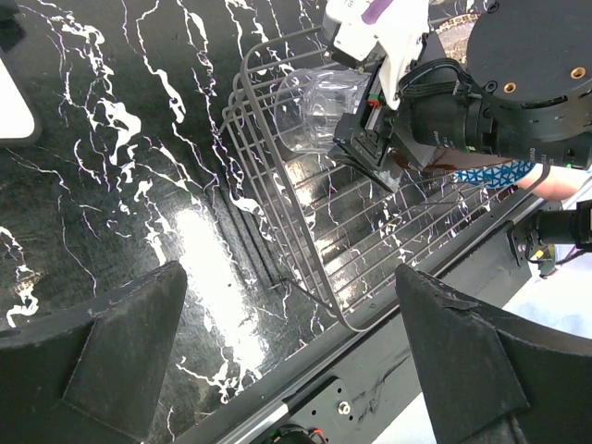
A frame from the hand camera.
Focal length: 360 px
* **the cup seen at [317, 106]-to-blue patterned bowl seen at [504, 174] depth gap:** 17.5 centimeters.
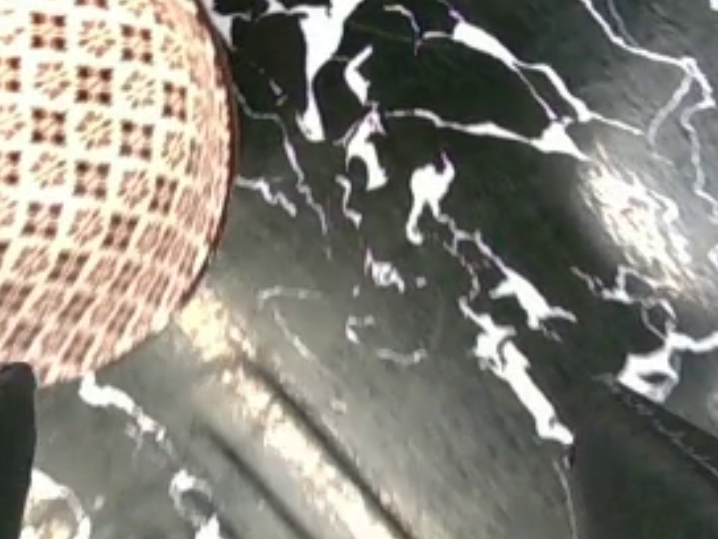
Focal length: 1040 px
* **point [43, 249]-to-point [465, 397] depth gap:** 8.0 centimeters.
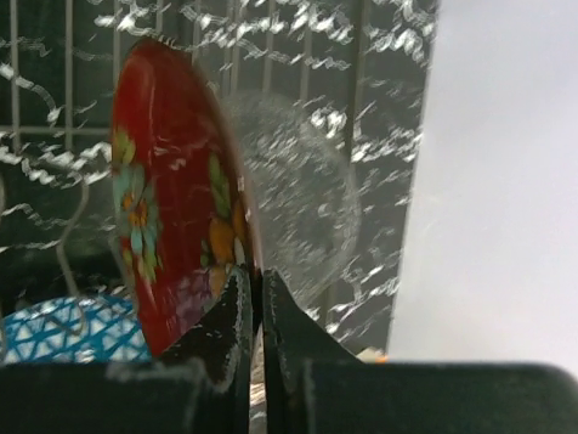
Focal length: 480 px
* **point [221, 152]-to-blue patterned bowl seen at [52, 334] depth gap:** 10.2 centimeters.
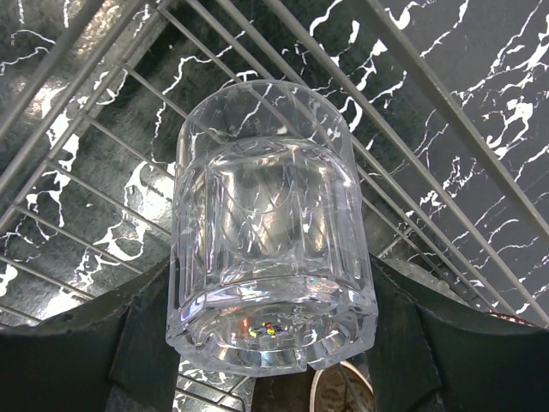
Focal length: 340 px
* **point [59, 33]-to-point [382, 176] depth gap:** 7.4 centimeters.
